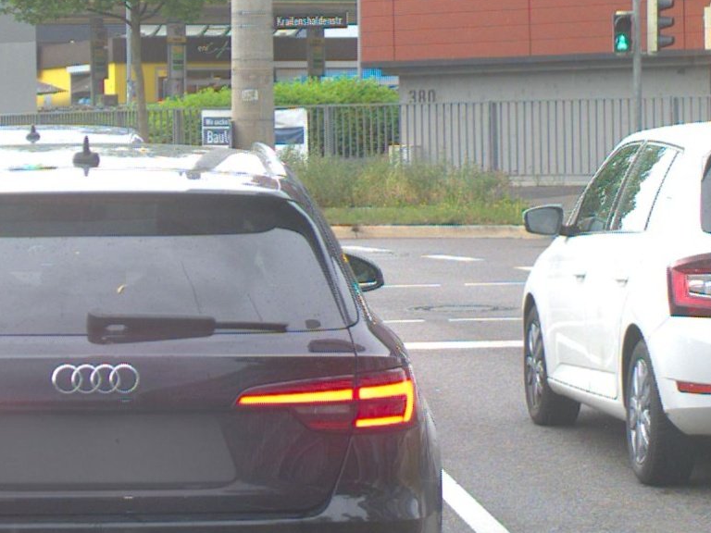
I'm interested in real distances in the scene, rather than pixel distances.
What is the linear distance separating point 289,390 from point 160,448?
326 millimetres

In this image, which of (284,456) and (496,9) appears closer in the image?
(284,456)

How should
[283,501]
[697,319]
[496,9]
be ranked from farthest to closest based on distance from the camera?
1. [496,9]
2. [697,319]
3. [283,501]

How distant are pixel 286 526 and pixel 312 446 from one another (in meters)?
0.19

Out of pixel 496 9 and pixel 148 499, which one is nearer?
pixel 148 499

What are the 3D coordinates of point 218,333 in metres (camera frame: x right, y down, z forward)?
(-0.31, 0.15, 7.33)

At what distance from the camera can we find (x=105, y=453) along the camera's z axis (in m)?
7.32

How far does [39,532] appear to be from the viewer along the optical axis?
726cm

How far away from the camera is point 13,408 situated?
7.27m

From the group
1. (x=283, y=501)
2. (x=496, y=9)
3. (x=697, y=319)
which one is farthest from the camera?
(x=496, y=9)

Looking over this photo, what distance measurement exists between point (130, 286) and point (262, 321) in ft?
1.04

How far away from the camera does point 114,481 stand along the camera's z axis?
7.30m

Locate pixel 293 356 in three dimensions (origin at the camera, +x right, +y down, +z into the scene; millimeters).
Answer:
(-146, 211, 7459)

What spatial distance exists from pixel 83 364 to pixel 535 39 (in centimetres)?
5495

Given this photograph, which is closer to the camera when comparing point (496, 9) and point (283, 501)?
point (283, 501)

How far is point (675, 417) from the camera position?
41.6 ft

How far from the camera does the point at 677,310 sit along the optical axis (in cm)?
1257

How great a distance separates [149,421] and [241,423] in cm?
22

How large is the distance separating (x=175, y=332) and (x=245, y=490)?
398 millimetres

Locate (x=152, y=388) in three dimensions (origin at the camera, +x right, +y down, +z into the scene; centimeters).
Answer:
(-47, 28, 729)

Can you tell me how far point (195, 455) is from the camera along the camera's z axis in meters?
7.36

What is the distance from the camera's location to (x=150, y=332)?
7.29 meters

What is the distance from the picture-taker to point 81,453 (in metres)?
7.29
